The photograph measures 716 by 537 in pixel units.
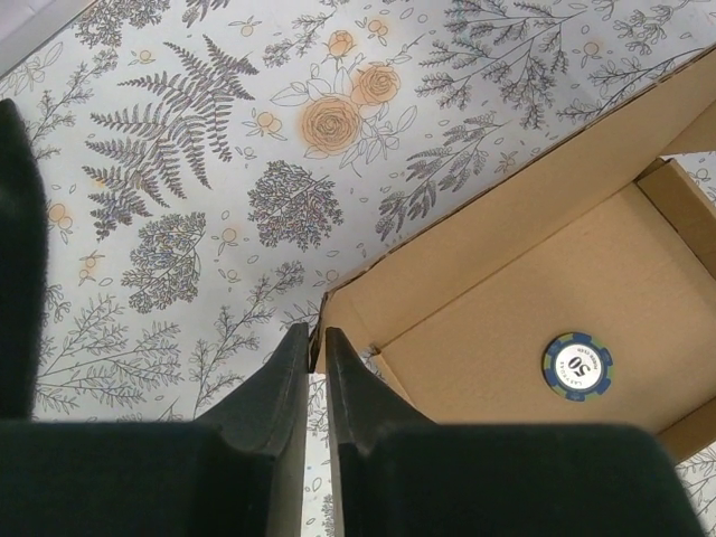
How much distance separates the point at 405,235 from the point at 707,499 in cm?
23.1

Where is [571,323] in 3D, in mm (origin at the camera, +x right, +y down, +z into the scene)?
(126, 33, 293)

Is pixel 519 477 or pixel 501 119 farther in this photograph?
pixel 501 119

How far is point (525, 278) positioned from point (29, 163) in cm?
33.3

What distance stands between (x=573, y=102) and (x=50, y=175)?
35.2cm

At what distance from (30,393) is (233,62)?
0.257 meters

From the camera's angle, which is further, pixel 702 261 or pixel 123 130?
pixel 123 130

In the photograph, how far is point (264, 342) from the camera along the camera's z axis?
300 millimetres

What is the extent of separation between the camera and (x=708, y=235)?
0.928ft

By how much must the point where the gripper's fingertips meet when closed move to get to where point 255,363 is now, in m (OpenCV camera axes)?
(-0.053, 0.039, 0.150)

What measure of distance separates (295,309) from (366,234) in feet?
0.214

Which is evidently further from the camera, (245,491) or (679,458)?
(679,458)

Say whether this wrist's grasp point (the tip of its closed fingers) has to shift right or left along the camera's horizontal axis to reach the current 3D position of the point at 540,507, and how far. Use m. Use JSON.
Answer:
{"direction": "right", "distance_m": 0.024}

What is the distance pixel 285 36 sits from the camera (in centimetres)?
32.6

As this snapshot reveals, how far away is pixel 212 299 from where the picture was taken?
0.304 m

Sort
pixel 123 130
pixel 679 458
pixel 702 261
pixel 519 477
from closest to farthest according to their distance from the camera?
pixel 519 477
pixel 679 458
pixel 702 261
pixel 123 130

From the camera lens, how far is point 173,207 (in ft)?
1.023

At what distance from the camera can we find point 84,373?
0.979 feet

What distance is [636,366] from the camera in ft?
0.945

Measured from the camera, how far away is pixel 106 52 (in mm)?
327

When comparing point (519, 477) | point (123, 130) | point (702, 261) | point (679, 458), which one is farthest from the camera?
point (123, 130)

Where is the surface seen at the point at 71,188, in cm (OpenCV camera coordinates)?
(-19.6, -5.5, 31.4)

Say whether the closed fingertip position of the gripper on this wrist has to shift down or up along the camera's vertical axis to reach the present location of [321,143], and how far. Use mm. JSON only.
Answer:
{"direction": "up", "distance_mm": 102}

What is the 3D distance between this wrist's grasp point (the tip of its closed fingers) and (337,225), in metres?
0.168

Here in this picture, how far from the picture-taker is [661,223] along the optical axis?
0.301m

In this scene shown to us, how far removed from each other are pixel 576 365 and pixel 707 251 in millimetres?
99

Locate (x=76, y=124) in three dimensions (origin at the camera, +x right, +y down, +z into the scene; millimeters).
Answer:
(-196, -100, 320)
